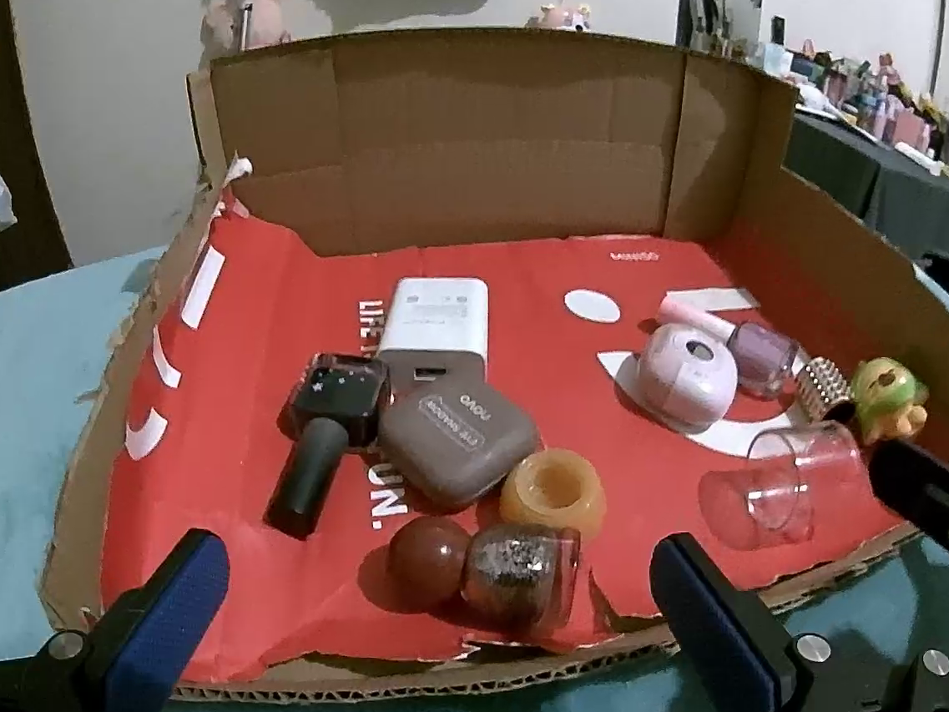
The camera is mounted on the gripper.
What's the z-distance of the cardboard tray at pixel (492, 108) from the camera (m)? A rough figure will do. Just the number. Answer: 0.26
Point to the white power bank, then give the depth in m. Answer: (437, 329), 0.21 m
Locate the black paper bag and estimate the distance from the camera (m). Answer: Not in view.
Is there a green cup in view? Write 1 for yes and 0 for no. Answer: 0
Estimate how far from the lens the brown case is. [m] A rough figure will do. Just the number. Answer: 0.17
